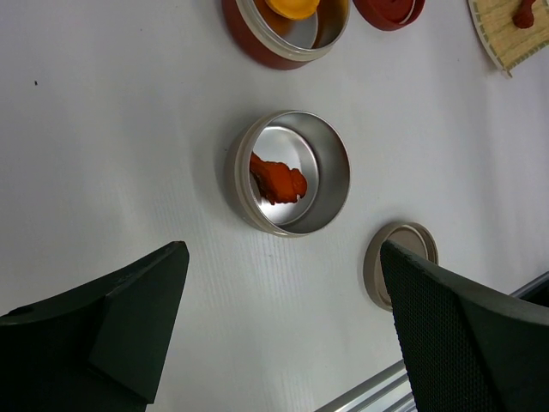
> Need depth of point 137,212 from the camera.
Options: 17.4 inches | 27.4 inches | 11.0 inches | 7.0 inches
11.0 inches
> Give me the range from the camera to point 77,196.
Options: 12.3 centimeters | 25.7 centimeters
25.7 centimeters
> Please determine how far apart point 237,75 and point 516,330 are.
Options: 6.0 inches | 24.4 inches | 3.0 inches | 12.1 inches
12.1 inches
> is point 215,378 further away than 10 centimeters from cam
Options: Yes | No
Yes
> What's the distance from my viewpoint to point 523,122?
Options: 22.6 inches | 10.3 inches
22.6 inches
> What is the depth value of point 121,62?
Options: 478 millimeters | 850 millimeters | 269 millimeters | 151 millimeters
269 millimeters
